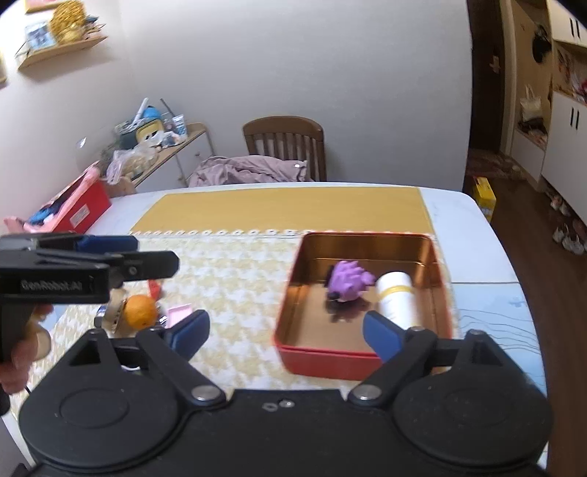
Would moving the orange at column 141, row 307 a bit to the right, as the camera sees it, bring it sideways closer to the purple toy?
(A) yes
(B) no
A
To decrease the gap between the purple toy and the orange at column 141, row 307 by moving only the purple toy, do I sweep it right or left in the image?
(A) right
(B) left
B
